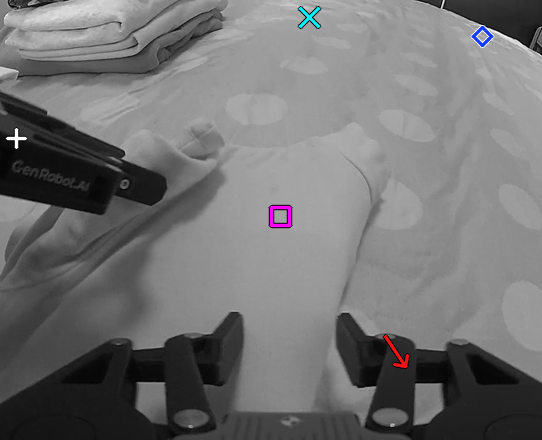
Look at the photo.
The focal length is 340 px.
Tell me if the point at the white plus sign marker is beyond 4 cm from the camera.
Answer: yes
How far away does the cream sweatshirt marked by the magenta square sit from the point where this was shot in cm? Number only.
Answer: 22.1
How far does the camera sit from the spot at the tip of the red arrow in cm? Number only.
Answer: 7.4
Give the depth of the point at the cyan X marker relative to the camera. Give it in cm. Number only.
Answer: 67.9
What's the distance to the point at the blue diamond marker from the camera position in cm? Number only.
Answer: 90.6
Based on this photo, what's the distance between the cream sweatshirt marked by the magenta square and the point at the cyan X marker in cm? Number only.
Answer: 65.5
